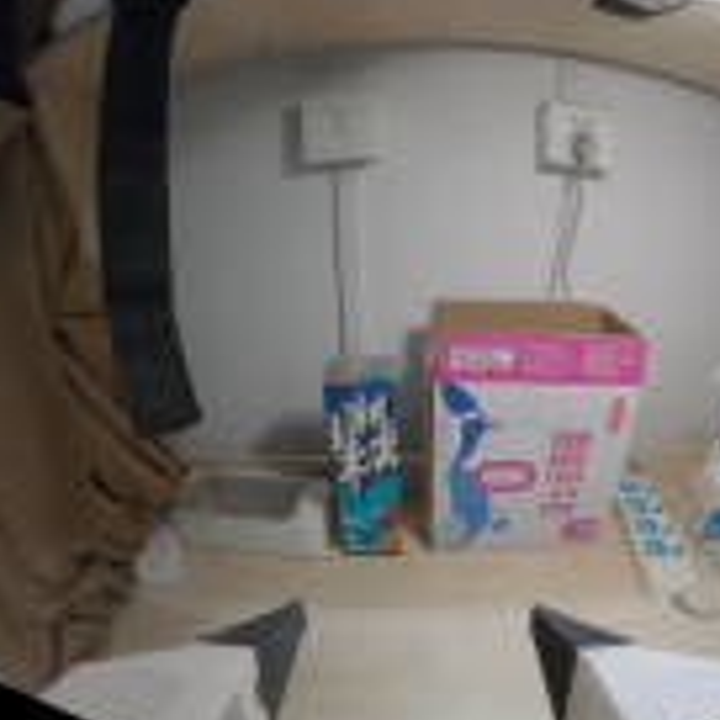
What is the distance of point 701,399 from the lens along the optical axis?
0.60 m

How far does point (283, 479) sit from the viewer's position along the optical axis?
59.2 centimetres

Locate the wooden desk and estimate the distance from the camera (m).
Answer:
[436,595], 0.464 m

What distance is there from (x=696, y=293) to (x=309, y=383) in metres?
0.59

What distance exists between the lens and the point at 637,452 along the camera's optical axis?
640 millimetres

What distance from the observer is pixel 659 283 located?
55.1cm

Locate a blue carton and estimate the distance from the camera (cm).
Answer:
(362, 463), 47.6 cm

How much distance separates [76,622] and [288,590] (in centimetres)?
25.6

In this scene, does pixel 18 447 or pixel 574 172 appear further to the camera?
pixel 574 172

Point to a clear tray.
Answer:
(251,510)

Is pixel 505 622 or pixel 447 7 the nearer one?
pixel 447 7

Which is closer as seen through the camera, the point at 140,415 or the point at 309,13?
the point at 140,415

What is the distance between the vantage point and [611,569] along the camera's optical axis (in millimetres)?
457

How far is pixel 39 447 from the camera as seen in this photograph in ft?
1.08

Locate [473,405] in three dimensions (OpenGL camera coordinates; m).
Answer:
(0.112, -0.044, -0.445)

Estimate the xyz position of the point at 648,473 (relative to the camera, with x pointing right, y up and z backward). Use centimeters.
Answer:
(43.7, -16.8, -59.2)

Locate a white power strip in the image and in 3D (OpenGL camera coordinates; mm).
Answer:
(664, 537), at (371, -213, -447)

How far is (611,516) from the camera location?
0.54 m

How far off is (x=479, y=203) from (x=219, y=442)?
528mm

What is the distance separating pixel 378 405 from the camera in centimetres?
45.1

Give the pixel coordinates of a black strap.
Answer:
(150,203)

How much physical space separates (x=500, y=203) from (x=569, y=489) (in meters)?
0.36
